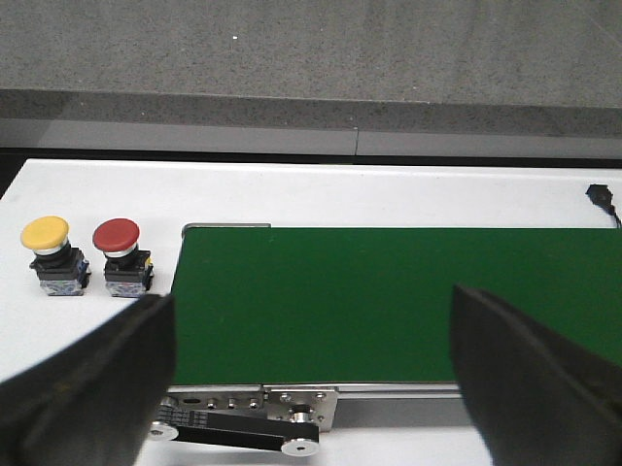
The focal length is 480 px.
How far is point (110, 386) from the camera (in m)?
0.079
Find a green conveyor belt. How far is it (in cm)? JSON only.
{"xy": [282, 305], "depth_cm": 37.4}
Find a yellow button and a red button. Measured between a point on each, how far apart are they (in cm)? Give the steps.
Yellow button: at (44, 233), depth ≈ 41.4 cm
Red button: at (115, 235), depth ≈ 41.6 cm
Difference in the image plane ≈ 6.0 cm
Depth difference = 41.6 - 41.4 = 0.2 cm
Total distance = sqrt(difference in the image plane^2 + depth difference^2) = sqrt(6.0^2 + 0.2^2) = 6.0 cm
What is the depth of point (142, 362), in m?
0.091
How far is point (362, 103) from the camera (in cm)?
55.3
